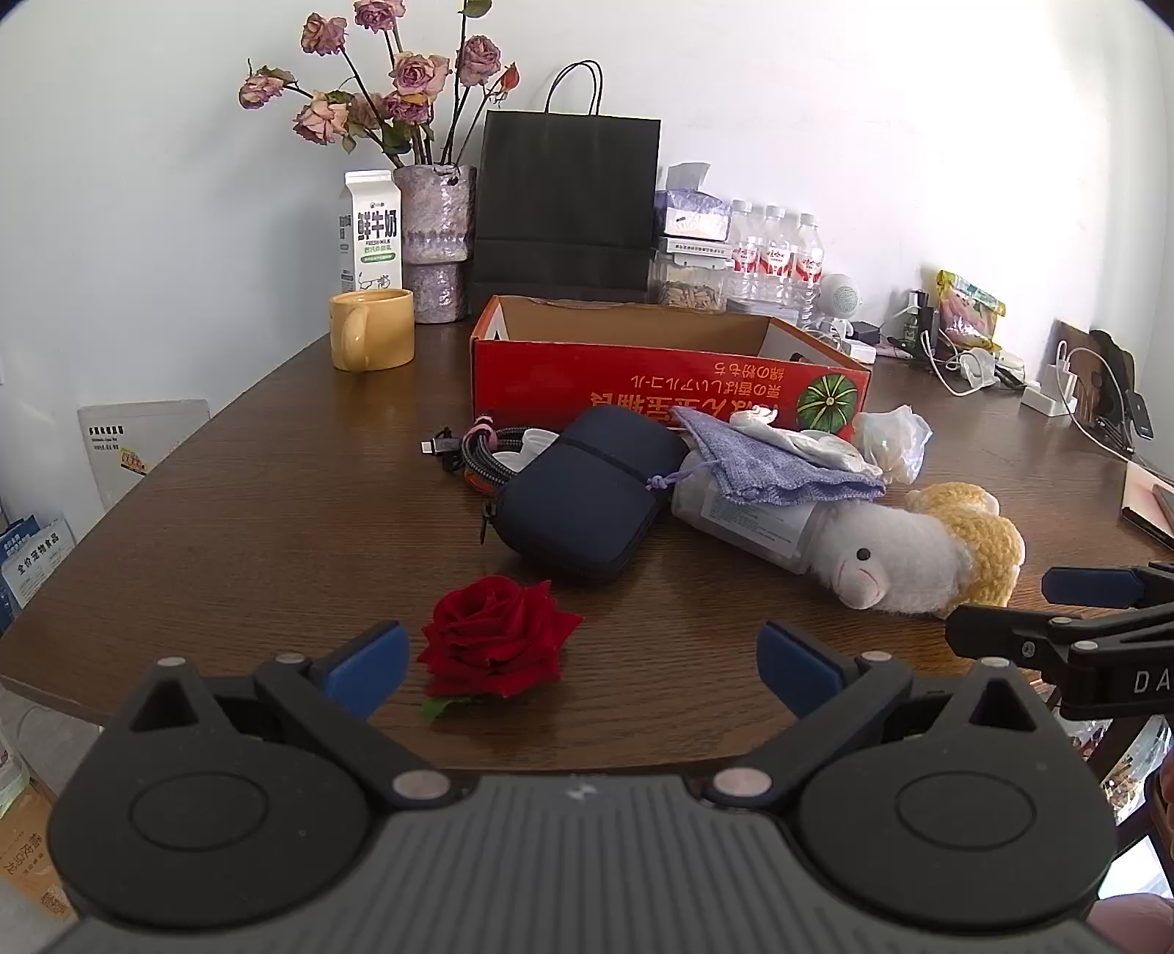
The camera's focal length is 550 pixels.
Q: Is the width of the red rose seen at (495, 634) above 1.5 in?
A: Yep
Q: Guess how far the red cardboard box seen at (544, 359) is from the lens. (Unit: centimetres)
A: 38.9 cm
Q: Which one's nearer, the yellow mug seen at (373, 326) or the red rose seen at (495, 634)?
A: The red rose
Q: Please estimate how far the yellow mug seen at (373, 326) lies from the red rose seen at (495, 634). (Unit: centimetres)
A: 44.6 cm
